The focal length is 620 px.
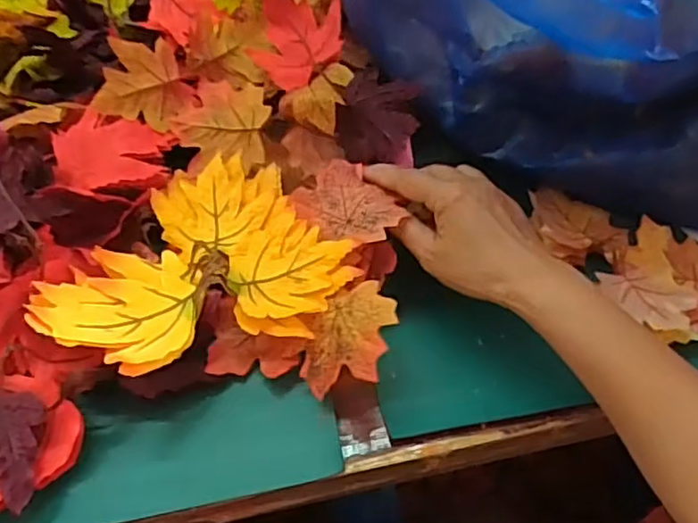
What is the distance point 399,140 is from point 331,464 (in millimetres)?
253

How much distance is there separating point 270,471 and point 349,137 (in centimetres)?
27.4

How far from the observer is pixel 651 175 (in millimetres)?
469

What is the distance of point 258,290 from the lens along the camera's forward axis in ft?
1.424

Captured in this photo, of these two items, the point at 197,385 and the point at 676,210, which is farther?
the point at 676,210

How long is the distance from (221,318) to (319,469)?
134 mm

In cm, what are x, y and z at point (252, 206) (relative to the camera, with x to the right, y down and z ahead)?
(-7.4, -4.2, 48.0)

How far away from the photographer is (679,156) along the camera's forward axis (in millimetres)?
462

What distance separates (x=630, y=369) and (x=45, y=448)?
1.135 feet

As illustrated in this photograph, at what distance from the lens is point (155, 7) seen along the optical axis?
0.620 metres

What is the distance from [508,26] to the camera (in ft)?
1.409

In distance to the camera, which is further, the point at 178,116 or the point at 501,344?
the point at 178,116

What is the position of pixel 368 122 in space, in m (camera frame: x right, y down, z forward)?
(0.016, -0.114, 0.513)

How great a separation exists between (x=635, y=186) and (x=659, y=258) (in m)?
0.062

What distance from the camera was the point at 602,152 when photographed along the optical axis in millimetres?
468

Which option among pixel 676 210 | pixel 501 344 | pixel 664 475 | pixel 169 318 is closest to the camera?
pixel 664 475

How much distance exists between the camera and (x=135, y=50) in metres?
0.518

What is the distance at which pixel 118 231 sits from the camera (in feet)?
1.538

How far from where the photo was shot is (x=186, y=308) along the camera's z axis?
15.98 inches

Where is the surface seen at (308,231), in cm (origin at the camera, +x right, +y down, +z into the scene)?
(-2.9, -2.1, 44.8)

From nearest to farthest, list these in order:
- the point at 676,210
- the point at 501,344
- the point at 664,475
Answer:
1. the point at 664,475
2. the point at 501,344
3. the point at 676,210

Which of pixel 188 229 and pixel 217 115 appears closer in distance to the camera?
pixel 188 229

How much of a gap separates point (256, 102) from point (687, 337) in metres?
0.382
